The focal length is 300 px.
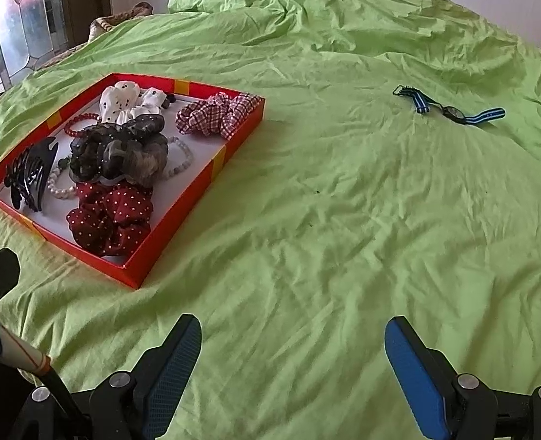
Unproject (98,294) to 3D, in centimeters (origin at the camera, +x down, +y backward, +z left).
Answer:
(5.3, -19.2, 12.9)

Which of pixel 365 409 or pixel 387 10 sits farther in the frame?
pixel 387 10

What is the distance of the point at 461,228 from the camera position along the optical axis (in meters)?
0.27

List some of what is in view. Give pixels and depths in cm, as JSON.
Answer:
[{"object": "green bedsheet", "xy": [347, 244], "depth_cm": 24.4}]

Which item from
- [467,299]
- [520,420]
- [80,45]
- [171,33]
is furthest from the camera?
[80,45]

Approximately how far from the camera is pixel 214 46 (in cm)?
51.6

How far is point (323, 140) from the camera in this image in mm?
338

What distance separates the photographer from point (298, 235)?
24.6cm

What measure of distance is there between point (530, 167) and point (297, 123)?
15.70 inches

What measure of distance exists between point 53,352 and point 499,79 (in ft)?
2.60

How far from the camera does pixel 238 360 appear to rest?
176 mm

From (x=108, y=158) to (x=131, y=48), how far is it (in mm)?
483

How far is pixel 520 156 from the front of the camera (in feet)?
1.22

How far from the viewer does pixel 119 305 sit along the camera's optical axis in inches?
7.31

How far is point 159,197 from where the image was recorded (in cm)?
25.7

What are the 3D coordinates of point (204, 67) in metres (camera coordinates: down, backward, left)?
(-0.264, -0.461, 0.118)

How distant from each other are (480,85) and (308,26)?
37.7 cm

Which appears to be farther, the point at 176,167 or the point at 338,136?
the point at 338,136
